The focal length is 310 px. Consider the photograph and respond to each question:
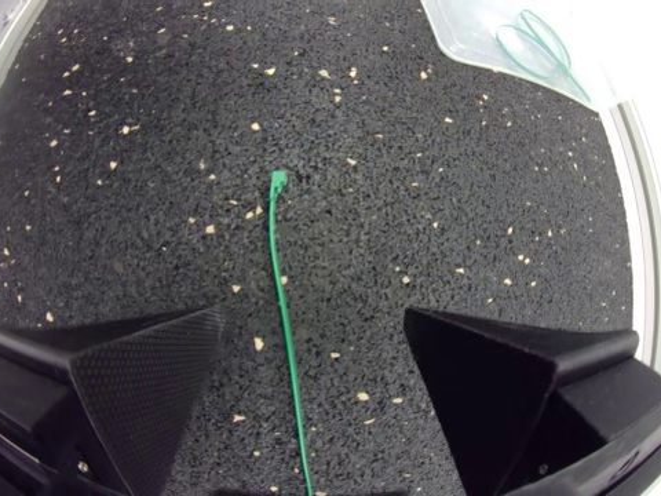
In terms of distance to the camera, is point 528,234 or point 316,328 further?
point 528,234

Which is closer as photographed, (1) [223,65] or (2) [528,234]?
(1) [223,65]

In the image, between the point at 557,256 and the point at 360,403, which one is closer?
the point at 360,403

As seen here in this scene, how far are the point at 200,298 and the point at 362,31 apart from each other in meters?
0.196

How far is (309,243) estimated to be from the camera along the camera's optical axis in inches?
5.96

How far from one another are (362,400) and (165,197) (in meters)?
0.143

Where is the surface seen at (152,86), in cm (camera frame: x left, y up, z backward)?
(10.5, 9.5, -14.6)

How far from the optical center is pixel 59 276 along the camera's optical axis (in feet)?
0.404

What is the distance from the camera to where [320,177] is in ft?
0.515

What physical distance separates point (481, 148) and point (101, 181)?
9.06 inches

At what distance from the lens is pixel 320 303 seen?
0.149 metres

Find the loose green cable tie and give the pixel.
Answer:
(277,276)

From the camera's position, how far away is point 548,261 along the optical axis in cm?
18.1

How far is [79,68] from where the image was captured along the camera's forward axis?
0.136 metres

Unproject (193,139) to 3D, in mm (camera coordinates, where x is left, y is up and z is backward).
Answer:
(72, 57, -147)

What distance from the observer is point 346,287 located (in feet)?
0.500

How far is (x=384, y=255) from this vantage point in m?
0.158

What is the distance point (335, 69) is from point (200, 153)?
95 mm
